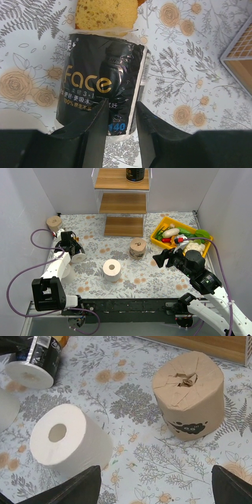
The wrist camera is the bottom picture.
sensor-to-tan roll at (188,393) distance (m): 0.34
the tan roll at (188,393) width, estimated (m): 0.10
